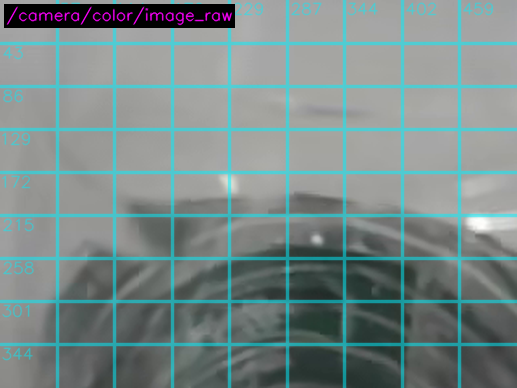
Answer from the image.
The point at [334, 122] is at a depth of 345 mm.
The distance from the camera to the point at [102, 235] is 261 mm.
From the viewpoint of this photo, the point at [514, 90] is 382 mm away.
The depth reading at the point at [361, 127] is 343 mm.
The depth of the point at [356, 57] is 404 mm.
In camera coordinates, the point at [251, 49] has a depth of 400 mm.
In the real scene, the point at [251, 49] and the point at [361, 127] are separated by 87 mm, point to point.
